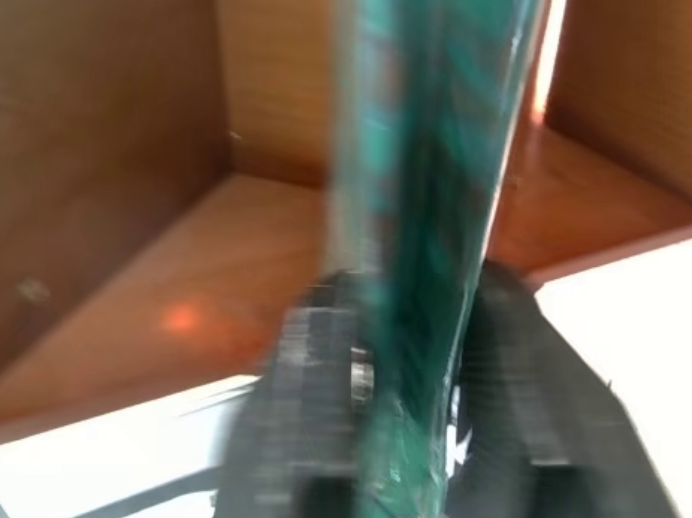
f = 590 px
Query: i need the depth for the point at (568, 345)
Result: 70 millimeters
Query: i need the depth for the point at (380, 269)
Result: 75 millimeters
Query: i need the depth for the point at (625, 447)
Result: 62 millimeters
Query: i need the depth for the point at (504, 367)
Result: 67 millimeters
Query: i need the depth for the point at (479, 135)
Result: 65 millimeters
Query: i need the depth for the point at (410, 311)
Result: 76 millimeters
